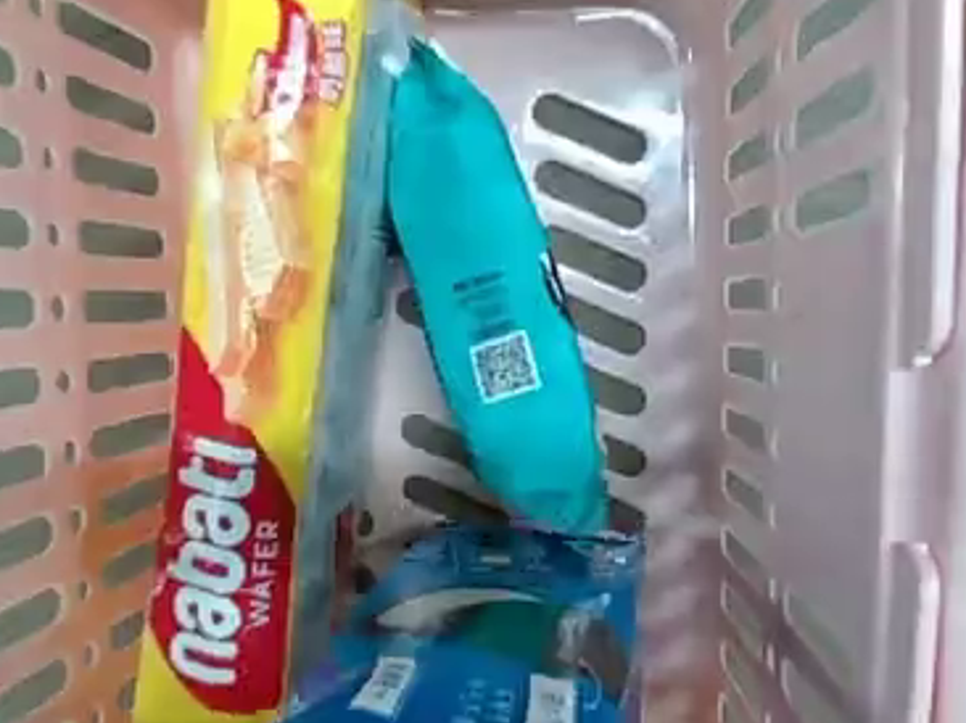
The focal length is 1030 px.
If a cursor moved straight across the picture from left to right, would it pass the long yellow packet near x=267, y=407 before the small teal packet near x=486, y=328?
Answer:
yes
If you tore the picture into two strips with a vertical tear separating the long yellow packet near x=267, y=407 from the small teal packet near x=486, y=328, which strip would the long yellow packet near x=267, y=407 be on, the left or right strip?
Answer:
left
